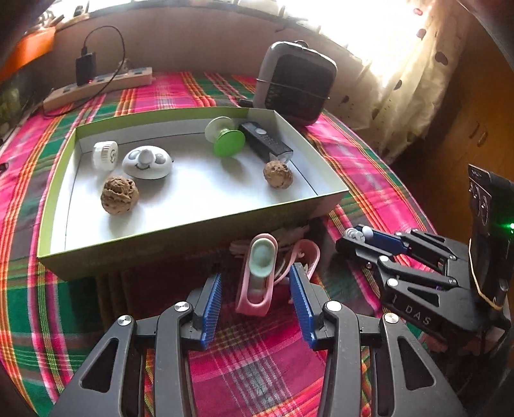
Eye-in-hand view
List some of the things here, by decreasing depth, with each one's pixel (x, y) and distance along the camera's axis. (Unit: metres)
1. black portable fan heater: [295, 81]; 0.232 m
2. black rectangular device: [268, 148]; 0.191 m
3. green white box: [206, 201]; 0.155 m
4. white bottle cap: [105, 154]; 0.123 m

